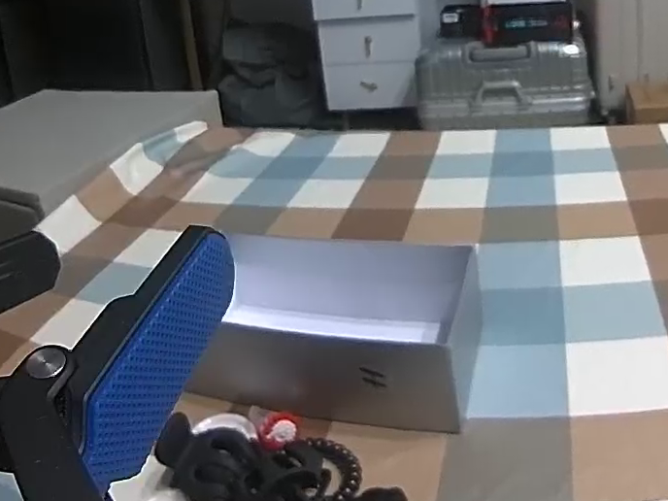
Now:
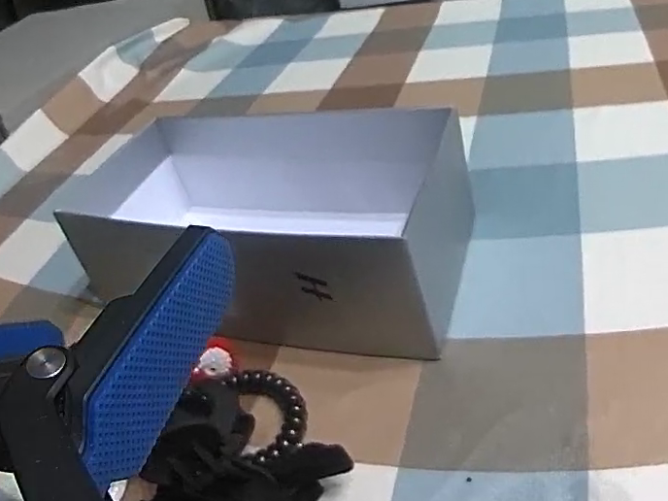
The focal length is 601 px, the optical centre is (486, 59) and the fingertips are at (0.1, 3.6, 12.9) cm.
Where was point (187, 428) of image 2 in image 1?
[292, 475]
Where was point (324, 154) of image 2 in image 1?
[363, 275]
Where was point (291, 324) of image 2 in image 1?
[342, 405]
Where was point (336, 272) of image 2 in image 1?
[390, 367]
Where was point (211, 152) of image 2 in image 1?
[261, 264]
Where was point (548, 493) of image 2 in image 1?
out of view
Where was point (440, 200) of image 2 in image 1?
[464, 317]
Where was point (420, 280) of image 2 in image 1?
[455, 375]
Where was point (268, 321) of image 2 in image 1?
[322, 402]
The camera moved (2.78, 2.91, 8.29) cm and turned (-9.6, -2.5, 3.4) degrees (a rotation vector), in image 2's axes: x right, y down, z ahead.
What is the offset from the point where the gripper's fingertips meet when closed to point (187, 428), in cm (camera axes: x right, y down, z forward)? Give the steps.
In image 1: (292, 475)
Lens distortion: too large to triangulate
Depth by eye ≈ 13.9 cm
Right of the camera ≈ -9.0 cm
Down from the camera ≈ 11.1 cm
Offset = (right, down, depth) − fingertips = (-9.0, 11.1, 13.9) − (0.1, 3.6, 12.9) = (-9.1, 7.5, 1.0) cm
Between the fingers? no
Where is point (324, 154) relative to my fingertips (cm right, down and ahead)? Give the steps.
In image 1: (363, 275)
Lens distortion: noticeable, but triangulation still works here
With the camera's turn undone = (363, 275) rotated by (9.6, 2.5, -3.4) degrees = (404, 171)
Shift in x = 404 − 324 = 80 px
Pixels from centre = 404 − 486 = -82 px
Depth = (focal length × move right − pixels from centre × move ahead) / shift = (601 × 2.78 − (-82) × 8.29) / 80 = (1670.78 − (-679.78)) / 80 = 2350.56 / 80 = 29.4 cm
Right of the camera ≈ -8.2 cm
Down from the camera ≈ 4.8 cm
Offset = (right, down, depth) − fingertips = (-8.2, 4.8, 29.4) − (0.1, 3.6, 12.9) = (-8.3, 1.2, 16.5) cm
Between the fingers? no
